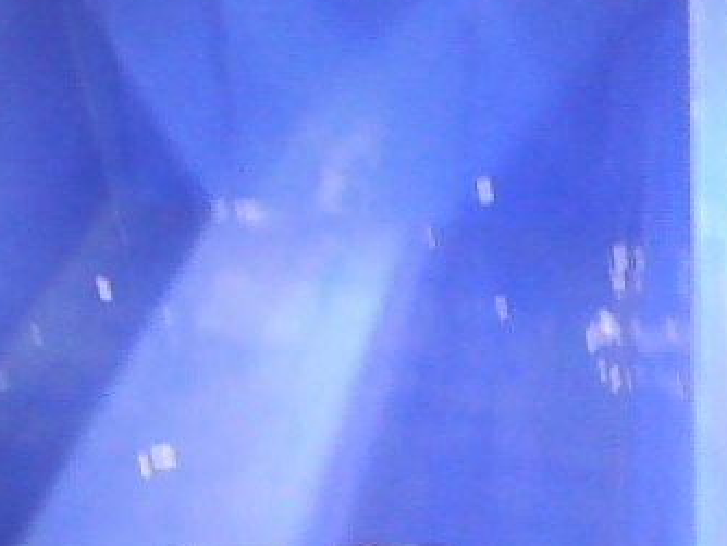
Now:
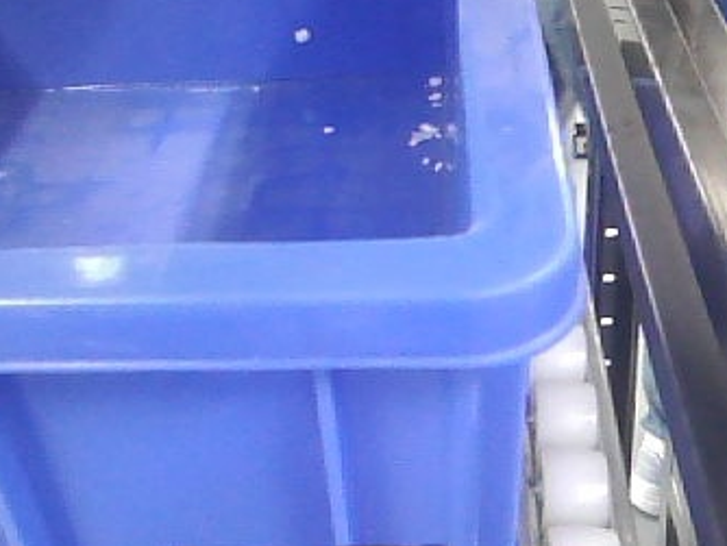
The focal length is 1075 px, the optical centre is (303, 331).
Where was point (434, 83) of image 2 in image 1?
[618, 255]
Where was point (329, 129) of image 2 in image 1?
[502, 306]
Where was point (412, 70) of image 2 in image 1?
[594, 231]
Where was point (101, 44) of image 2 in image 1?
[278, 171]
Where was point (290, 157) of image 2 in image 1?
[459, 339]
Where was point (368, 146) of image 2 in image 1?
[543, 339]
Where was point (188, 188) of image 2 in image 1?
[351, 363]
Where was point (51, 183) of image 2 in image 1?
[215, 334]
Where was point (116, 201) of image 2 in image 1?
[278, 368]
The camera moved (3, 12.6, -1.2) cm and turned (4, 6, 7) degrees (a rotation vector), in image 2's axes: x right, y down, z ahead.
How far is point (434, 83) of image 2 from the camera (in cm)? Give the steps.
In image 1: (618, 255)
Lens distortion: small
Without the rotation = (618, 255) rotated by (-4, -6, -7) degrees = (492, 301)
Parallax in y = 301 - 83 = 218 px
Pixels from centre = 301 - 331 = -30 px
Depth = (focal length · move down - pixels from centre · move ahead) / parallax = (1075 · 12.6 - (-30) · (-1.2)) / 218 = (13545 - 36) / 218 = 13509 / 218 = 62.0 cm
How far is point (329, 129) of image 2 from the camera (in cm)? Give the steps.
In image 1: (502, 306)
Lens distortion: small
Without the rotation = (502, 306) rotated by (-4, -6, -7) degrees = (388, 364)
Parallax in y = 364 - 129 = 235 px
Pixels from centre = 364 - 331 = 33 px
Depth = (focal length · move down - pixels from centre · move ahead) / parallax = (1075 · 12.6 - 33 · (-1.2)) / 235 = (13545 - (-39.6)) / 235 = 13584.6 / 235 = 57.8 cm
